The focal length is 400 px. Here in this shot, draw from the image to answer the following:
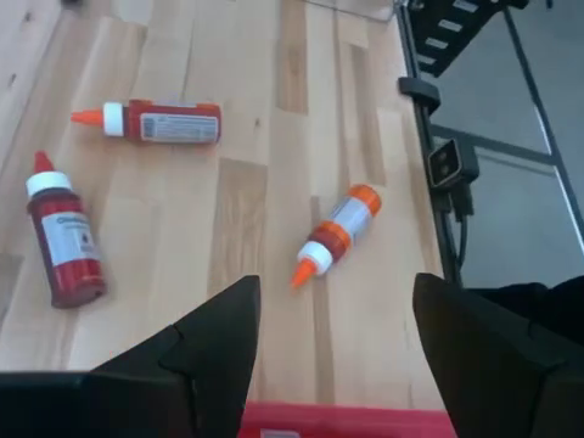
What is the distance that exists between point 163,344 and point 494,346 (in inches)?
2.26

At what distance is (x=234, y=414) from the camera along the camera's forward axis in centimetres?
8.1

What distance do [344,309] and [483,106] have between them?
2.08m

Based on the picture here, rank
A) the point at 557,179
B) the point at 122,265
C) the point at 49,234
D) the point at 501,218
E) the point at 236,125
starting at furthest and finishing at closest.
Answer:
1. the point at 557,179
2. the point at 501,218
3. the point at 236,125
4. the point at 122,265
5. the point at 49,234

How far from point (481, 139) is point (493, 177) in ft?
0.72

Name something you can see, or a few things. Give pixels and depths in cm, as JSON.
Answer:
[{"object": "orange-capped bottle", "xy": [333, 231], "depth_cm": 34.0}]

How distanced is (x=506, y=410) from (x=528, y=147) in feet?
7.65

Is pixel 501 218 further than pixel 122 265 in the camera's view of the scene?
Yes

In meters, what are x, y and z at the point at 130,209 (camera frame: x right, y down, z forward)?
(-0.132, -0.007, 0.328)

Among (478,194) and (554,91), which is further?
(554,91)

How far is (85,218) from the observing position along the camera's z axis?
11.46 inches

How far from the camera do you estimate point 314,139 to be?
42.2 cm

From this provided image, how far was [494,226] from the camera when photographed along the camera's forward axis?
1687 mm

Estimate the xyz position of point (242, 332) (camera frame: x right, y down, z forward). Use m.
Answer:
(-0.010, 0.024, 0.084)

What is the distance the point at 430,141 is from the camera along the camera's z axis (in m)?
0.48

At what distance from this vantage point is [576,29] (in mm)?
2823

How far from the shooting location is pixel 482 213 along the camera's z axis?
1.70m

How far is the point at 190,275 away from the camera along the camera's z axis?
31.9 centimetres
